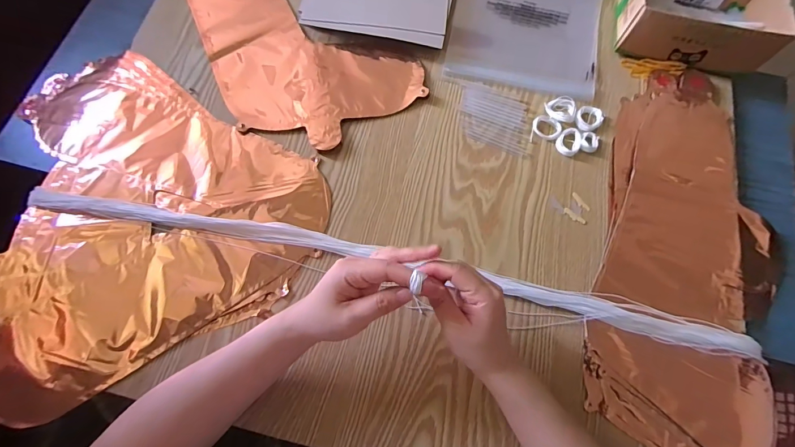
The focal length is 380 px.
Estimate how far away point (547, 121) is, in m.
0.466
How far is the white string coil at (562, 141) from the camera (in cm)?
46.4
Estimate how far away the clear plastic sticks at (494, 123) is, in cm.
47.9
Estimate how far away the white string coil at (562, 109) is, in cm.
47.7
